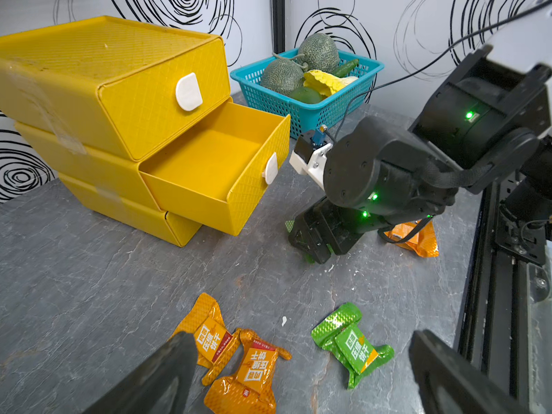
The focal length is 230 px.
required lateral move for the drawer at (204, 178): left
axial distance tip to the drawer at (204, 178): 259 mm
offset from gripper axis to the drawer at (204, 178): left by 143 mm, then down by 28 mm
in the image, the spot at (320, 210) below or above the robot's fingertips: above
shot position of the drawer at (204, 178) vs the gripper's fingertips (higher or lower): higher
